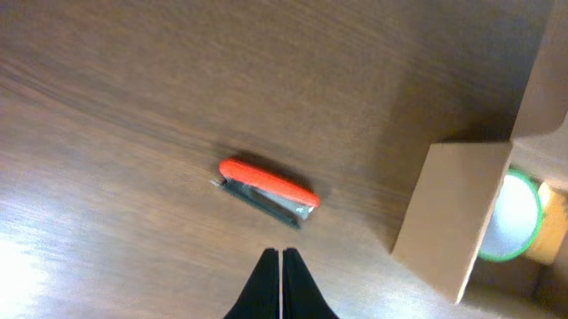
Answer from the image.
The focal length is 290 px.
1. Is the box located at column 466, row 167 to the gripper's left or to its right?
Right.
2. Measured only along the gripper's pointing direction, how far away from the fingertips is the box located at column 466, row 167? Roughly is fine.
16 cm.
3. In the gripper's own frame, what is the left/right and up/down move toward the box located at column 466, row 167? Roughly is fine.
Right 16 cm and down 5 cm.
